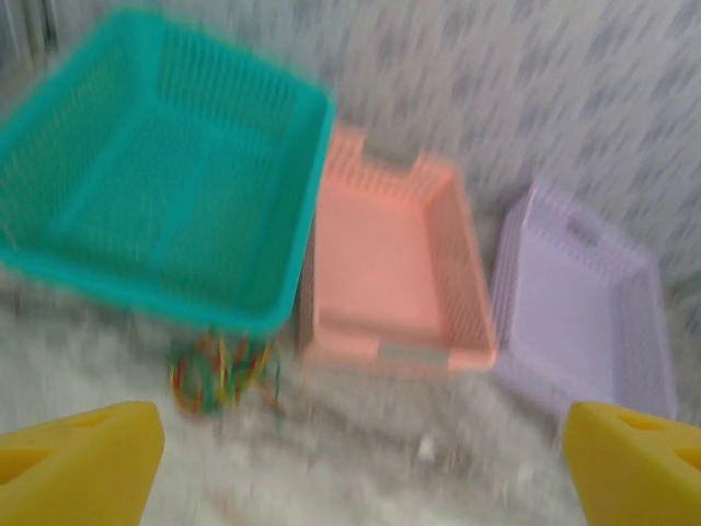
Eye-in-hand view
Find the depth of the point at x=577, y=192.
Answer: It's about 72.4 cm away.
What distance separates the point at x=411, y=365 from the camera?
Answer: Around 47.0 cm.
How far off is the point at x=83, y=342 from whoever took this picture?
Answer: The camera is 37.9 cm from the point at x=83, y=342.
What's the camera depth reading for the point at x=455, y=204?
Answer: 59.5 cm or so.
At what distance from the camera does the point at x=533, y=332 appear?
Answer: Roughly 61.7 cm from the viewpoint.
distance the point at x=411, y=365 and the point at x=455, y=204
Answer: The distance is about 24.2 cm.
